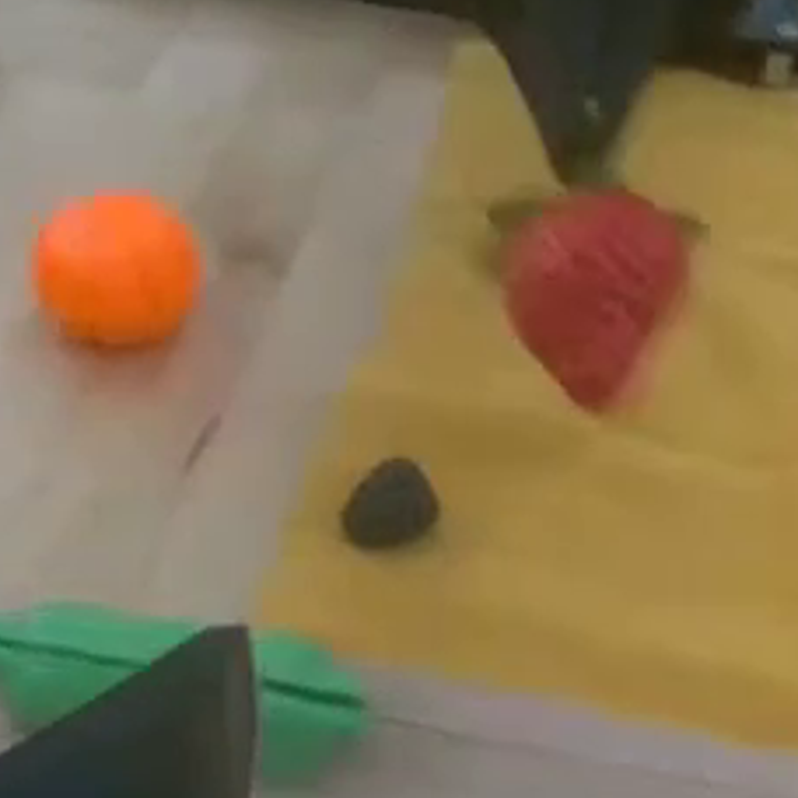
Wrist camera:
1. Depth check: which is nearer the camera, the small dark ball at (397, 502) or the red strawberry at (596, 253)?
The red strawberry.
